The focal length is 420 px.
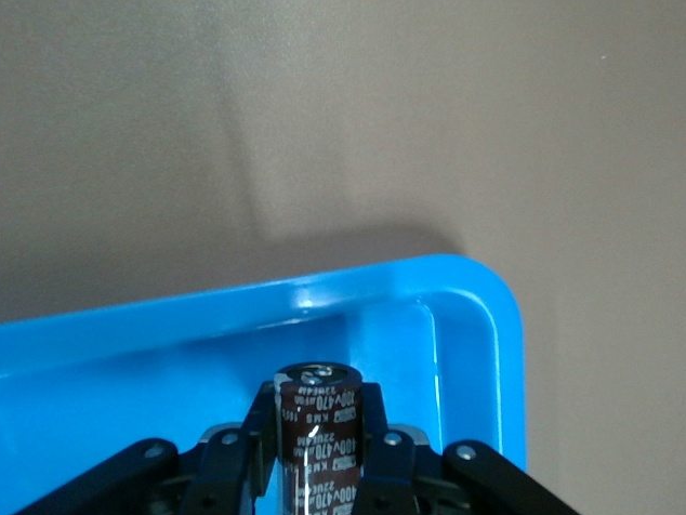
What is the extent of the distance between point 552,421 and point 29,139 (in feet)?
0.852

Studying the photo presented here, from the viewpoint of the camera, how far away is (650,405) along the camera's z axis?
23.1cm

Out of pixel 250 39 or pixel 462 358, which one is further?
pixel 462 358

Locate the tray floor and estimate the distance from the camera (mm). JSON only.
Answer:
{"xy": [127, 377], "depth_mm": 158}

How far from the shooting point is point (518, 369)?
0.166m

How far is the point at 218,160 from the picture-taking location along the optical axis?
15.7cm

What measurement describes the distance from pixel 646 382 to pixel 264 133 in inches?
9.42

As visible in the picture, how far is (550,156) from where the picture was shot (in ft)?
0.628

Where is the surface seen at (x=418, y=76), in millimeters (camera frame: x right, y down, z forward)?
(31, -74, 171)

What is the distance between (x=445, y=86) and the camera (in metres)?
0.174

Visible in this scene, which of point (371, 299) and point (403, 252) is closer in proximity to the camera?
point (371, 299)

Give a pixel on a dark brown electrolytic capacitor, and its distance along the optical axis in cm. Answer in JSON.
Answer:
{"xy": [320, 432], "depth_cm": 12.6}

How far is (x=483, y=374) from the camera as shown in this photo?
172 mm

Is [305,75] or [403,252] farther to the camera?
[403,252]

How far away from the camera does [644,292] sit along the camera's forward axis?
0.218 meters

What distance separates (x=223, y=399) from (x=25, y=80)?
13.1 centimetres

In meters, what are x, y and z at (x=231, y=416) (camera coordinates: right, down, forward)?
(-0.045, 0.064, 0.169)

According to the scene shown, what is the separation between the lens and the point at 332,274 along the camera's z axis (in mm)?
141

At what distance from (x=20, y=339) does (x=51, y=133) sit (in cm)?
6.9
